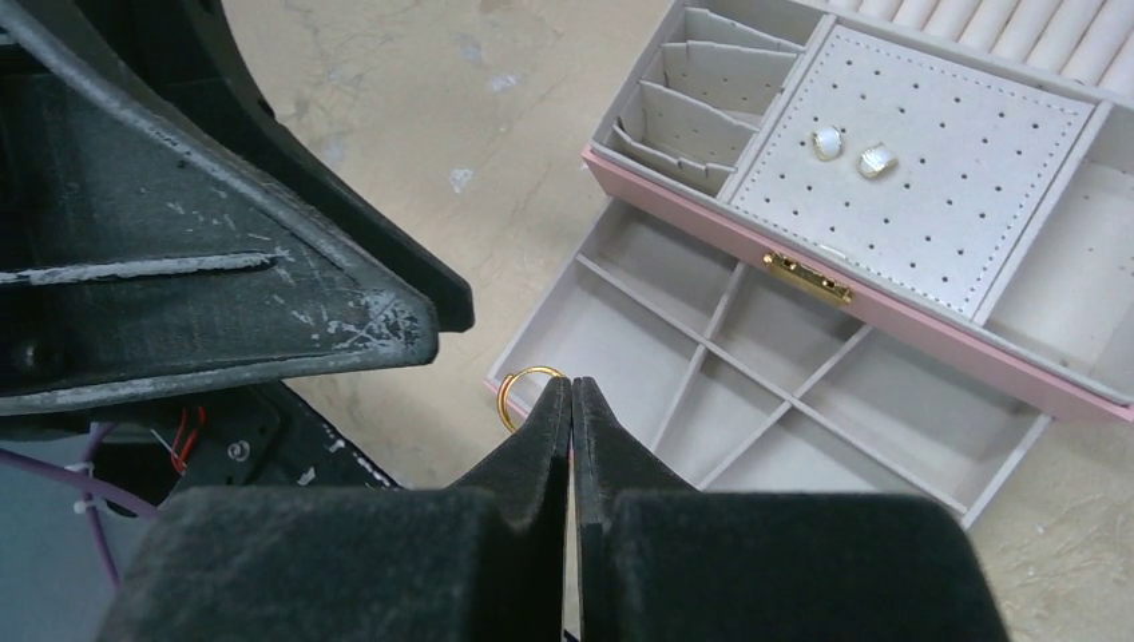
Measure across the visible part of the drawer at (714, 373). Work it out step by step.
Real size ≈ 22.0 cm
Edge pixels: (548, 290), (982, 508)
Size in the image = √((982 − 548)² + (508 − 290)²) = 486 px
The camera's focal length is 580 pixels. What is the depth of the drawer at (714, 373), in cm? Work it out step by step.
Depth = focal length × real size ÷ size in the image = 580 × 22.0 ÷ 486 = 26.3 cm
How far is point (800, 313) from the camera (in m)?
0.291
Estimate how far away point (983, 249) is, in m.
0.214
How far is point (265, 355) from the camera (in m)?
0.114
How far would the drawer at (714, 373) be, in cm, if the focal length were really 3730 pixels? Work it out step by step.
Depth = focal length × real size ÷ size in the image = 3730 × 22.0 ÷ 486 = 168.8 cm
